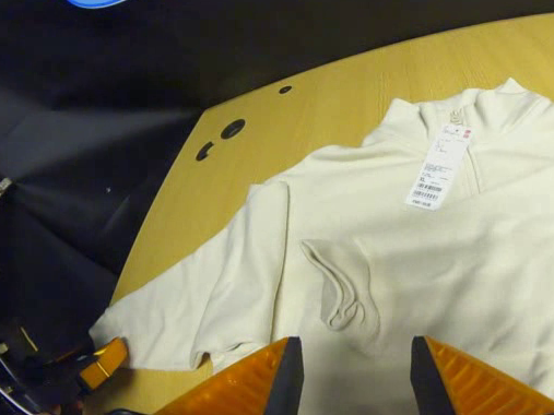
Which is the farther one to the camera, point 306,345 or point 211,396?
point 306,345

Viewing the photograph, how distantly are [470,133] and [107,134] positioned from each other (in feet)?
2.48

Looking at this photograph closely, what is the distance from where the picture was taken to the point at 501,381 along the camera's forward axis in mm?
87

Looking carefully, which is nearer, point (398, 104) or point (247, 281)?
point (247, 281)

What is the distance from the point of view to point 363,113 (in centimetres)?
48.6

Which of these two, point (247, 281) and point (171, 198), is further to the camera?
point (171, 198)

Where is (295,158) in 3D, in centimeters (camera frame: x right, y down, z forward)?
(2.6, -7.9, 50.2)

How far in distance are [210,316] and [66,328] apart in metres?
0.17

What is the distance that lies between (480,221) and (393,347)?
14.8 centimetres

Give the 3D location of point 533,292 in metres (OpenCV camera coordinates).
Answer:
(0.188, 0.076, 0.204)

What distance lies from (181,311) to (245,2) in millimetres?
539

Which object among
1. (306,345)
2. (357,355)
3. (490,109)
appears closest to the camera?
(357,355)

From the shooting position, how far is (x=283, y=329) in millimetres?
325

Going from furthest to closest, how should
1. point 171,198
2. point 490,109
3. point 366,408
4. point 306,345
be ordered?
1. point 171,198
2. point 490,109
3. point 306,345
4. point 366,408

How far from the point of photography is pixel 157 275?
52.0cm

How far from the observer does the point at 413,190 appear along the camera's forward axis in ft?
1.13

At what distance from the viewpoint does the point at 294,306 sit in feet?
1.10

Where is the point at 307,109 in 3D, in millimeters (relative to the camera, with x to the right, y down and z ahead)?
(48, -188, 572)

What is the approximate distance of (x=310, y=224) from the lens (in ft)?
1.30

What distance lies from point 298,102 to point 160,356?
20.08 inches

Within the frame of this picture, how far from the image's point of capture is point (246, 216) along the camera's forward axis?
1.484 ft

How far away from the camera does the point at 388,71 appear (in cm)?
52.5

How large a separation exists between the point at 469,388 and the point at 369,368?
0.576 ft
